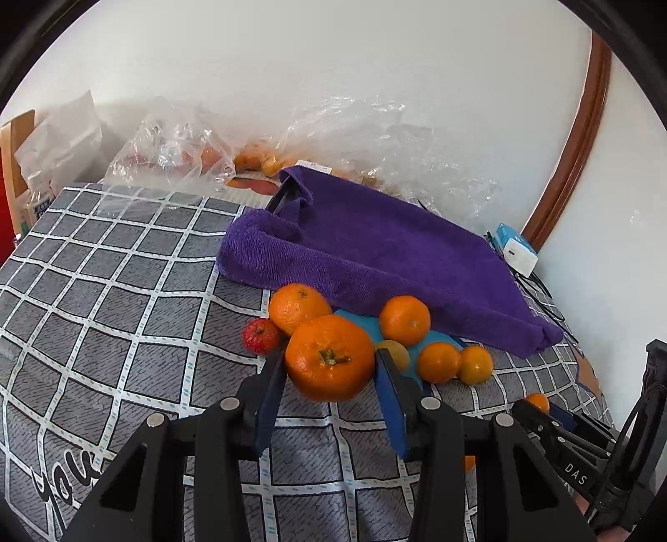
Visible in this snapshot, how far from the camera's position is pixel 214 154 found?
26.5 centimetres

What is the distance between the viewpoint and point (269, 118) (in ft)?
1.257

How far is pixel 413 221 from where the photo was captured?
361 mm

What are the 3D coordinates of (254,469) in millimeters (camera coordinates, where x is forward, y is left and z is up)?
(98, 36, -87)

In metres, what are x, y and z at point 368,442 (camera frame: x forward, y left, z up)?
(0.127, -0.022, -0.087)

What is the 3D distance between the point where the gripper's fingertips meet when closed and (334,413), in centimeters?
3.5

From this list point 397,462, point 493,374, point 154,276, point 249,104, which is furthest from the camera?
point 249,104

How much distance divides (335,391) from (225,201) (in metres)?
0.238

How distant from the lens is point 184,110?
260 millimetres

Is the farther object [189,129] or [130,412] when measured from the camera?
[189,129]

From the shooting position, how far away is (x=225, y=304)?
16.7 cm

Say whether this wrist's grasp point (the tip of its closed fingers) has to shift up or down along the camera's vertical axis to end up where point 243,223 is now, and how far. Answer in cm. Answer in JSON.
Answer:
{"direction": "up", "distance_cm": 8.4}

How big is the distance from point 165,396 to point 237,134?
0.365 m

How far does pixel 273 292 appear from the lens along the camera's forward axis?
0.633 ft

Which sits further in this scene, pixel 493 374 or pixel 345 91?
pixel 345 91

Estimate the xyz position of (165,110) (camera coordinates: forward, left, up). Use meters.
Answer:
(0.250, 0.242, 0.265)

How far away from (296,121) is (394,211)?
0.221 metres

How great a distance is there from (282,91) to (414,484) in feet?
1.786

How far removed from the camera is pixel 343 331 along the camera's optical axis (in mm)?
112

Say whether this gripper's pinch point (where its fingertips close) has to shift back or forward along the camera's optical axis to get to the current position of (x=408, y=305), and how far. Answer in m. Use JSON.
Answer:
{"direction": "forward", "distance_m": 0.052}

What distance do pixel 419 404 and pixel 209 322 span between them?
0.130 m

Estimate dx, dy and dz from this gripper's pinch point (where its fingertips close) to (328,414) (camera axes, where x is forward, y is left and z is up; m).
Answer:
(0.001, 0.001, -0.035)

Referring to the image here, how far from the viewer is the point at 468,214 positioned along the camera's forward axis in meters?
0.456

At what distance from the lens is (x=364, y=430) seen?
0.435 feet

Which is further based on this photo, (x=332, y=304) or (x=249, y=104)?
(x=249, y=104)

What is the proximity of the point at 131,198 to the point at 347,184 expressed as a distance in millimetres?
278

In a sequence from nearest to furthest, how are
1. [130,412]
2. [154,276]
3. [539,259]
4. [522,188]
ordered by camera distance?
1. [130,412]
2. [154,276]
3. [522,188]
4. [539,259]
